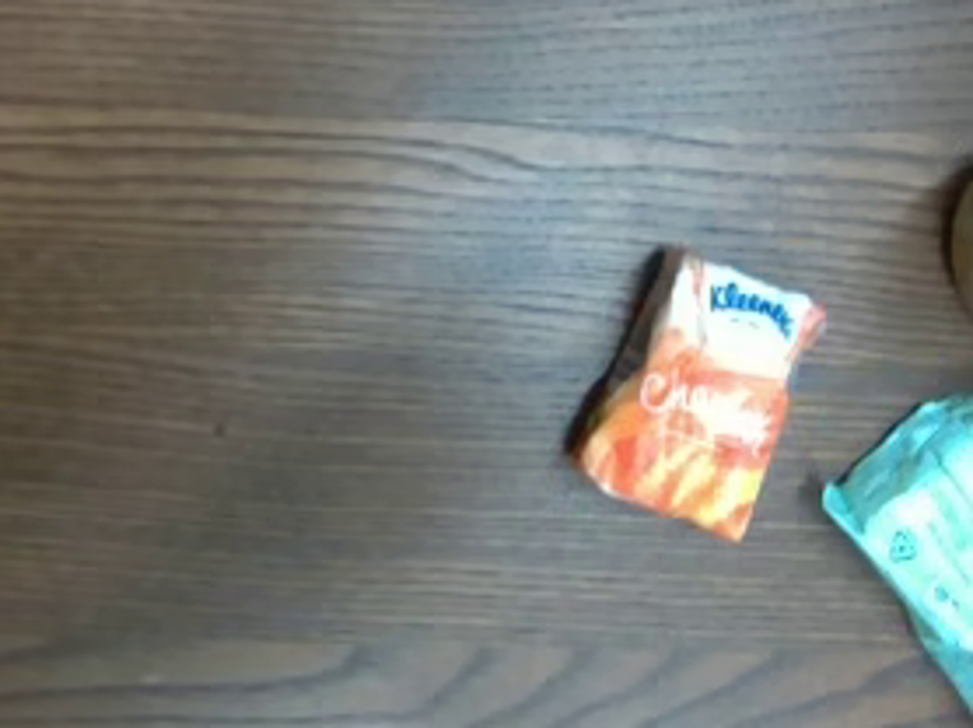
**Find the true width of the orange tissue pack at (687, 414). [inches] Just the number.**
2

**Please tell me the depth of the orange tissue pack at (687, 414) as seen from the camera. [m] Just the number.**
0.33

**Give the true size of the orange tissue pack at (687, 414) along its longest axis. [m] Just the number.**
0.07

